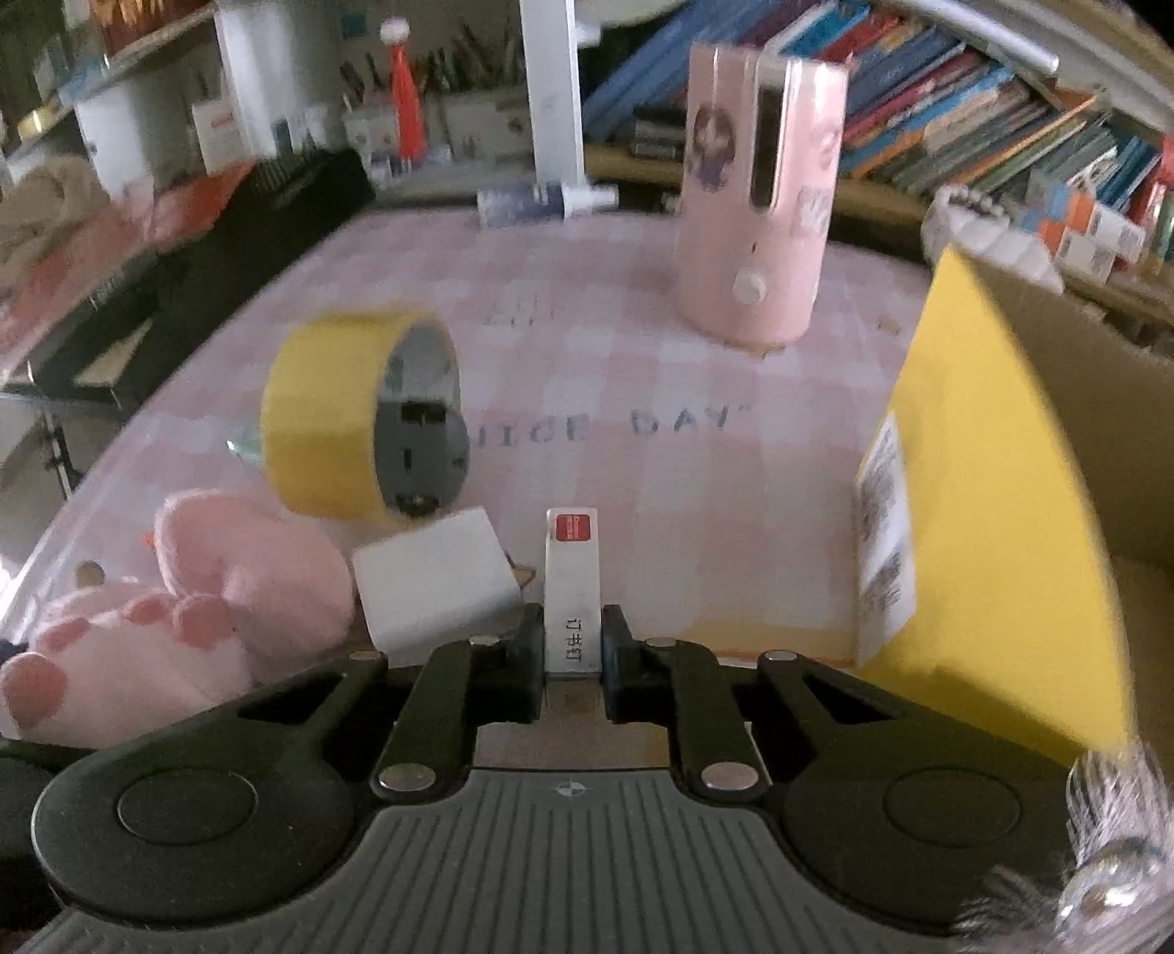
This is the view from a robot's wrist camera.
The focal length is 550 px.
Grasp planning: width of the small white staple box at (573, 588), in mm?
13
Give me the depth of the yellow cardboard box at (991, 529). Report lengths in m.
0.094
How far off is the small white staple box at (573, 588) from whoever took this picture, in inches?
5.1
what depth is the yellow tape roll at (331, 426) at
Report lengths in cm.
15.7
